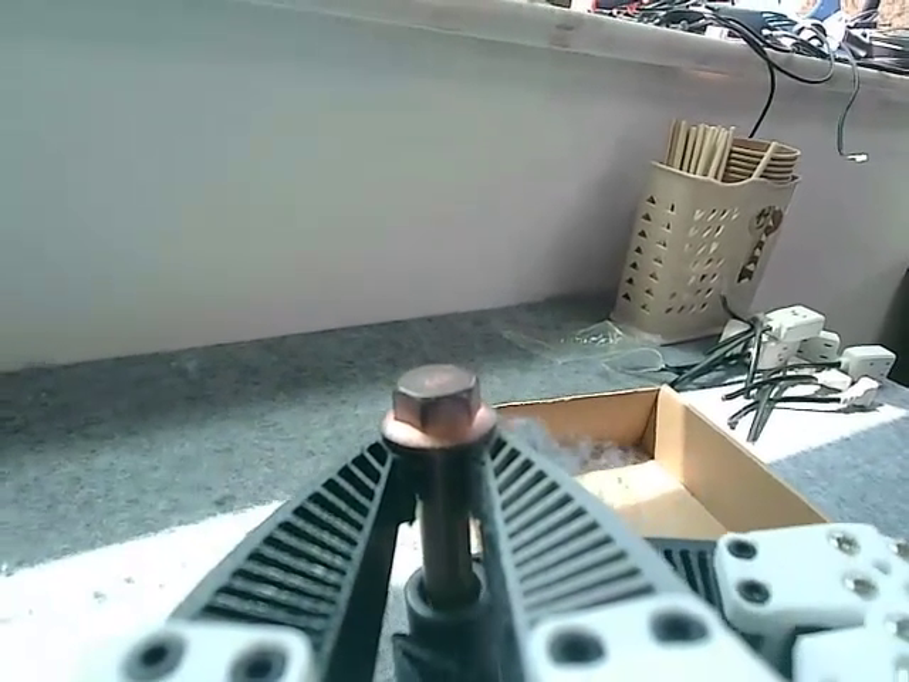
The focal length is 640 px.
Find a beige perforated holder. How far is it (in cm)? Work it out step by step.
Location: (705, 235)
Edges: (671, 341), (722, 183)
Size in pixels = √((722 - 671)² + (341 - 183)²) = 166 px
Physical size ≈ 15.7 cm
Depth = focal length × physical size / size in pixels = 640 × 15.7 / 166 = 60.5 cm
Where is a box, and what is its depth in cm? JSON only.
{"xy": [699, 486], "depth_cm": 39.9}
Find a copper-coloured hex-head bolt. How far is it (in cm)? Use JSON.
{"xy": [441, 411], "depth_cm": 11.9}
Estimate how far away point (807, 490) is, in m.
0.435
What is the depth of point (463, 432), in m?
0.121
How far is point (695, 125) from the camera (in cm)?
60.8
